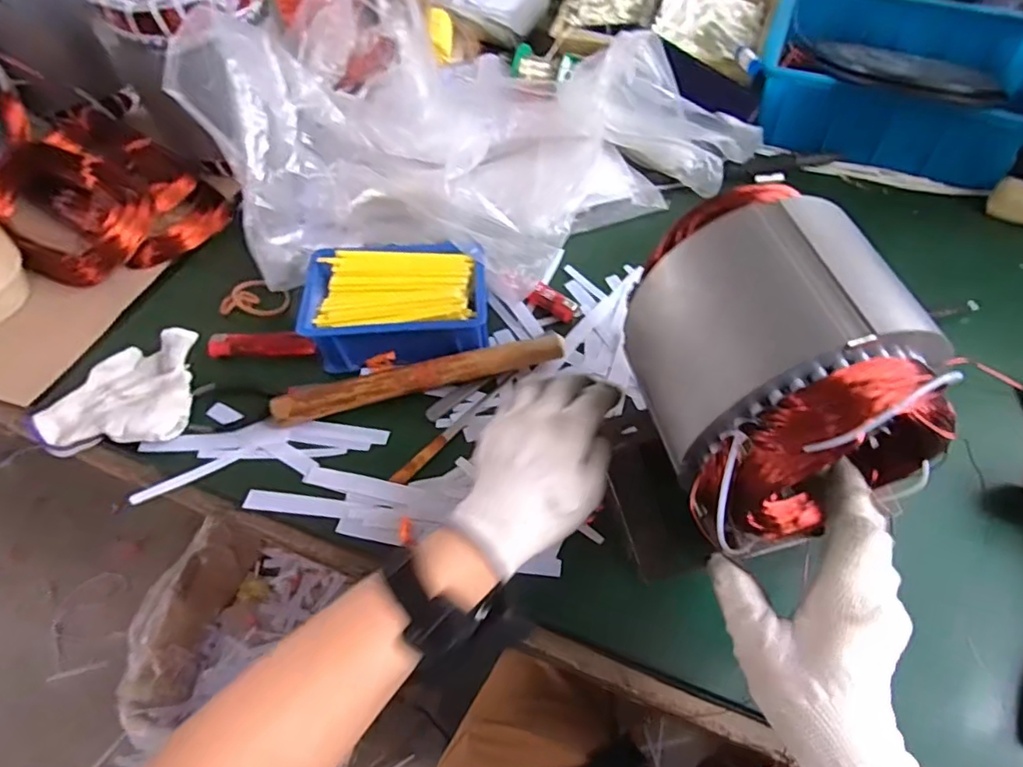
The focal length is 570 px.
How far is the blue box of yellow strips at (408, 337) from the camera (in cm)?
48.4
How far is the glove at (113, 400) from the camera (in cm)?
44.9
